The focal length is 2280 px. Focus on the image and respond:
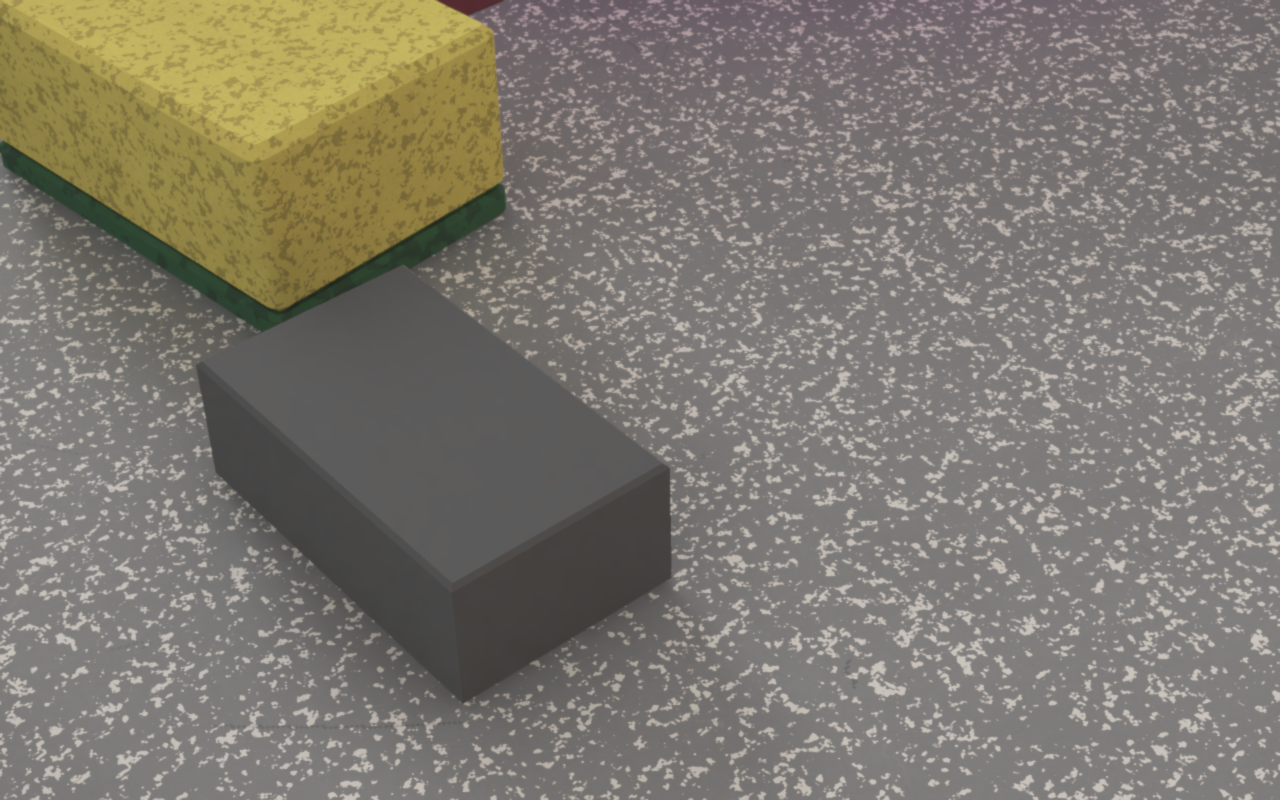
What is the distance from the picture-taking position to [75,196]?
1.400 ft

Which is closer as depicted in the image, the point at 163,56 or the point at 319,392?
the point at 319,392

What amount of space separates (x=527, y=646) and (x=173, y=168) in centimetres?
11.6

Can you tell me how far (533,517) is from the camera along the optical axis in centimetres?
32.8

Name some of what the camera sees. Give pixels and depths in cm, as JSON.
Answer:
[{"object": "sponge", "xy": [258, 135], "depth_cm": 37.7}]

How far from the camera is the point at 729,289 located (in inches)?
16.09

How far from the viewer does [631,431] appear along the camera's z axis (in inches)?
14.92

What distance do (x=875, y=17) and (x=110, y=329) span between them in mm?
177

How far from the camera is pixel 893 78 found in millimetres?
462

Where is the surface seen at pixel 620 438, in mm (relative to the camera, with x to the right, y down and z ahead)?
(-3, 6, 341)

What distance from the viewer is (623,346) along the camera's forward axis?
0.397 meters

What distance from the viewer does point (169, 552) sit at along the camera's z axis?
359 millimetres

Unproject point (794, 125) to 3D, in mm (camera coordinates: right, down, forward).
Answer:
(30, -54, 450)

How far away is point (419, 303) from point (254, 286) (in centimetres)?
4.1

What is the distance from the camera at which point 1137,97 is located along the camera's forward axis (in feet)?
1.493

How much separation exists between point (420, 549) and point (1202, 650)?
11.6 cm

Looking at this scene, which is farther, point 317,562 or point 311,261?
point 311,261

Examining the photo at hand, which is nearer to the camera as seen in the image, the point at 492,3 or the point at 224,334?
the point at 224,334
